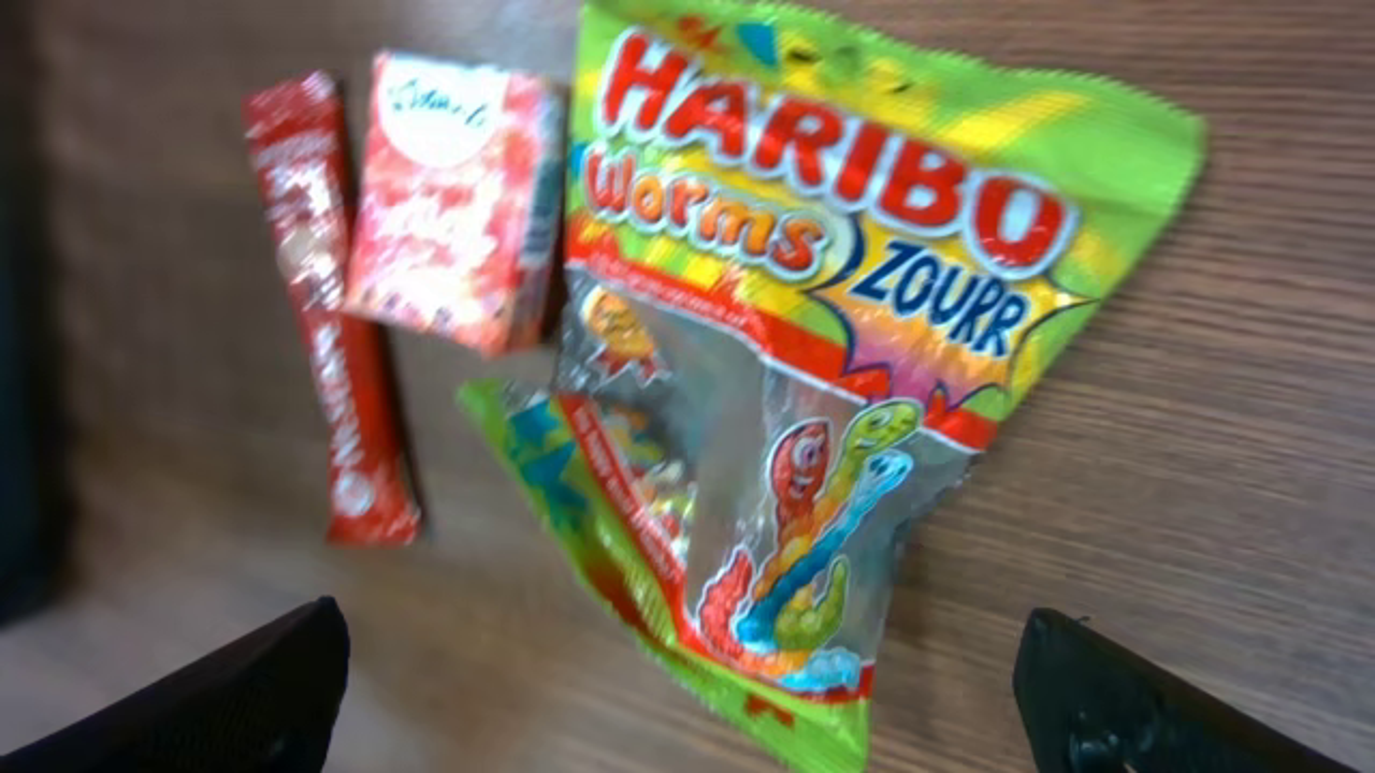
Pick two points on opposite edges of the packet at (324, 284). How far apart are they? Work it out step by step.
Real size ≈ 15.6 cm
Edges: (286, 82), (374, 544)
Size in pixels = √((374 − 286)² + (544 − 82)²) = 470 px
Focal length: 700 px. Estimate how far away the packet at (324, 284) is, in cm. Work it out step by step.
Distance = focal length × real size / size in pixels = 700 × 15.6 / 470 = 23.2 cm
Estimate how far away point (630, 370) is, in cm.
18.8
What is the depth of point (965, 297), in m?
0.145
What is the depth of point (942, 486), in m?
0.168
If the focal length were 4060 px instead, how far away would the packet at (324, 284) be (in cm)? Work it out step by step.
Distance = focal length × real size / size in pixels = 4060 × 15.6 / 470 = 134.8 cm
